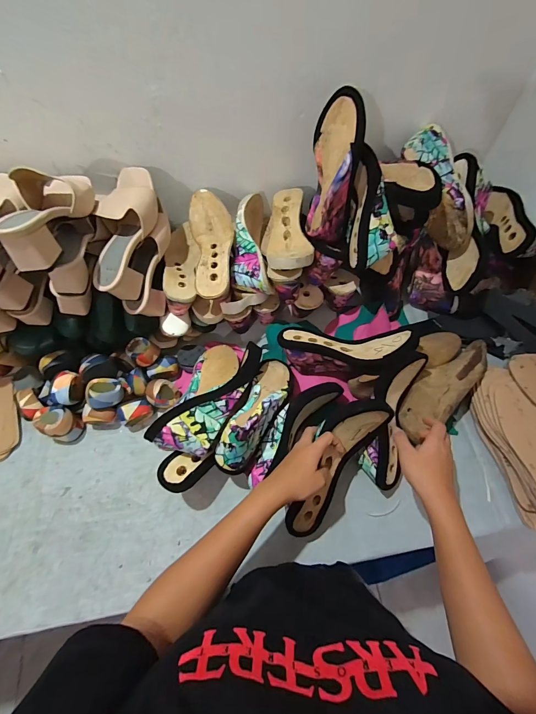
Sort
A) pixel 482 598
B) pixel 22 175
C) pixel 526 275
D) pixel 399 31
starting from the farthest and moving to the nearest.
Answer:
pixel 526 275, pixel 399 31, pixel 22 175, pixel 482 598

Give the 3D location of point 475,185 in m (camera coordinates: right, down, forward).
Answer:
(0.360, -0.297, 0.555)

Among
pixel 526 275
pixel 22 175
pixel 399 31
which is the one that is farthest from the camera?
pixel 526 275

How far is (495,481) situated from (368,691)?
0.49 metres

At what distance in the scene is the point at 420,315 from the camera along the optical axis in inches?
27.47

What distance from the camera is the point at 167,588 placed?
0.34 meters

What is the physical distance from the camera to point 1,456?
60.5cm

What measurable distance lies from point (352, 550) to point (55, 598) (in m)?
0.47

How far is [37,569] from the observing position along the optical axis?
518mm

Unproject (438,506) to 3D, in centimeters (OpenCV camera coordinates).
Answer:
(20.7, 18.1, 38.8)

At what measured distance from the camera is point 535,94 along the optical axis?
569mm

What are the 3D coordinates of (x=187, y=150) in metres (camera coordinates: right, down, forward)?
(-0.146, -0.373, 0.579)

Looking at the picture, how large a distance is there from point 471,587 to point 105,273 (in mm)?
644

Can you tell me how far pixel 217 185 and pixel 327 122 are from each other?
0.800 ft

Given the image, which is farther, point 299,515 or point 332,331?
point 332,331

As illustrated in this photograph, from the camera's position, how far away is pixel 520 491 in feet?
1.71

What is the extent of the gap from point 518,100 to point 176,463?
892 millimetres

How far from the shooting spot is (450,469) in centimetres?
41.7

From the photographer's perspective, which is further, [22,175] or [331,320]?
[331,320]

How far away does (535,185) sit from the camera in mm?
624

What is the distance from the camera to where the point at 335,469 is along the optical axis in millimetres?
506

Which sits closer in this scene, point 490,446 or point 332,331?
point 490,446

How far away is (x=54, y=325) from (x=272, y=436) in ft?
1.50
